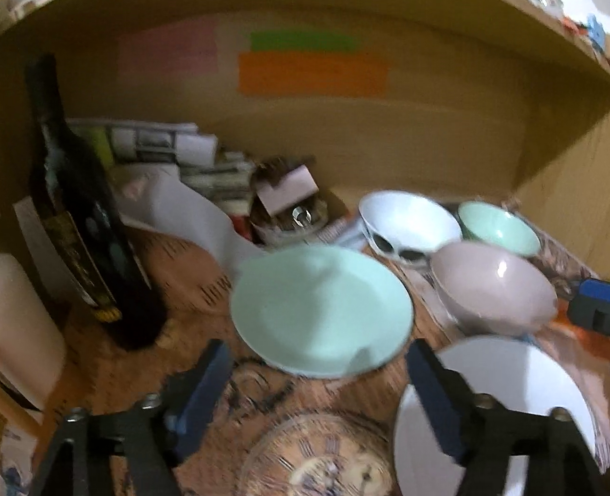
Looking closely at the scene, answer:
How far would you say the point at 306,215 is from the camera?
369 mm

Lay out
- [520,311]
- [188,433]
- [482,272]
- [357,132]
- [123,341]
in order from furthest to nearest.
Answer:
[357,132]
[482,272]
[520,311]
[123,341]
[188,433]

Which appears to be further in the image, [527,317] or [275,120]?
[275,120]

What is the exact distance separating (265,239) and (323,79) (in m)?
0.232

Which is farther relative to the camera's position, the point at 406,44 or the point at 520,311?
the point at 406,44

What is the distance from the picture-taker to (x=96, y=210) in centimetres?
18.7

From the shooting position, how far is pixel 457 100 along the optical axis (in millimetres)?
378

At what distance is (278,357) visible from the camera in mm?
232

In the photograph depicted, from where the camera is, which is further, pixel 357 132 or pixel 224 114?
pixel 357 132

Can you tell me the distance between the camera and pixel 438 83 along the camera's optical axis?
36.2 centimetres

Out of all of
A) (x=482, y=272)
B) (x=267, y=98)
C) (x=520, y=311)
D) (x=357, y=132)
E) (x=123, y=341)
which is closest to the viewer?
(x=123, y=341)

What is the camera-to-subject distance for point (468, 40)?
0.314 m

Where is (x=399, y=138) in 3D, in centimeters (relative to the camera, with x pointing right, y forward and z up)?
(14.5, 41.1, 17.3)

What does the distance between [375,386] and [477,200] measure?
444 mm

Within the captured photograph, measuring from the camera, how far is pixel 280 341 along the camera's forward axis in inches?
10.12

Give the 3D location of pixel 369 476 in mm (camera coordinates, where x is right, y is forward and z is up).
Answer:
(43, 150, -157)

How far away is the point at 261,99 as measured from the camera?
0.356 meters

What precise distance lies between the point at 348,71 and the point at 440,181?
9.71 inches

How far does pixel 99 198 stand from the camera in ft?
0.620

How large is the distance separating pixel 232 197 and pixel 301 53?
21.7 cm

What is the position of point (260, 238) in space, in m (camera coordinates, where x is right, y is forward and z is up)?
(-0.057, 0.371, 0.013)

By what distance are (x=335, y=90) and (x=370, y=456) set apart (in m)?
0.418

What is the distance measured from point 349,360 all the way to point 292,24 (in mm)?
403
